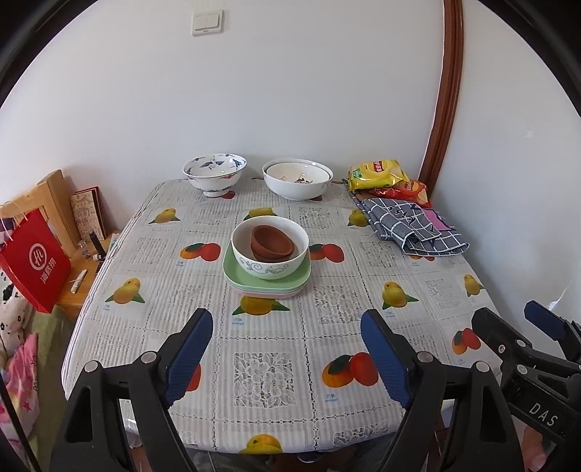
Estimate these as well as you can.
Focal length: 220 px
Before I do anything, I need to know how wide the white ceramic bowl located at (267, 271) is. Answer in centimeters. The width across the white ceramic bowl located at (267, 271) works out to 11.9cm.
What distance separates the green plate from the camera? Answer in centimeters. The green plate sits 33.7cm from the camera.
How far off is the white ceramic bowl located at (267, 271) from the green plate located at (240, 279)? Answer in centimeters. The green plate located at (240, 279) and the white ceramic bowl located at (267, 271) sit about 4.9cm from each other.
Depth reading at the white ceramic bowl located at (267, 271)? Answer in centimeters. From where the picture was taken, the white ceramic bowl located at (267, 271) is about 31.8cm away.
